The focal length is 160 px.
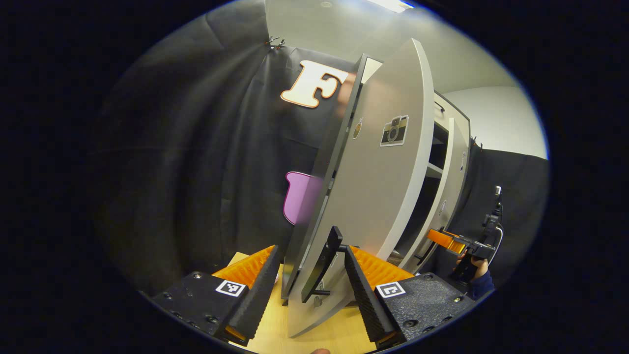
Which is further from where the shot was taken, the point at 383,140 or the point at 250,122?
the point at 250,122

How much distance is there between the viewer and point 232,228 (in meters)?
0.639

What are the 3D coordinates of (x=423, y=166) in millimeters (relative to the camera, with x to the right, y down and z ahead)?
(85, -11, 101)

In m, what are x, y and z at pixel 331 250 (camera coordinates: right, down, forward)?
(0.016, 0.073, 0.127)

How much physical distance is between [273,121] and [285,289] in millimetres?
684

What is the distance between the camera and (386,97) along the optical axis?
0.576 ft

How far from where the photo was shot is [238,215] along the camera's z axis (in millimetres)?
648

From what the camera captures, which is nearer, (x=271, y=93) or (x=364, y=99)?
(x=364, y=99)

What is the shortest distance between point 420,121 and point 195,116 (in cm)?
51.4

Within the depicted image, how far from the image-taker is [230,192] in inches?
23.65

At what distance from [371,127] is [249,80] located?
25.79 inches

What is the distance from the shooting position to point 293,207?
677mm

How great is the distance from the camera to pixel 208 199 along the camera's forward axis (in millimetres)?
500

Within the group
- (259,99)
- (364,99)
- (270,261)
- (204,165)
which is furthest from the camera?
(259,99)

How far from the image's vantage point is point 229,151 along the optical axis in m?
0.567

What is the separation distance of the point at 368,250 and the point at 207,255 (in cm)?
72.3

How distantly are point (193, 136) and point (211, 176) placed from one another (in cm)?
20.0

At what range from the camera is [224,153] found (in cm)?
54.8

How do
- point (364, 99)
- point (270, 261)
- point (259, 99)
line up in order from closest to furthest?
point (270, 261) < point (364, 99) < point (259, 99)

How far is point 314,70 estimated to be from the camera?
0.590 metres

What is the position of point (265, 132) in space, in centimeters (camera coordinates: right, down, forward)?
(-20.3, -22.0, 60.2)

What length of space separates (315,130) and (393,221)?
588 millimetres

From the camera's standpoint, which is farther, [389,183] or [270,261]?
[389,183]
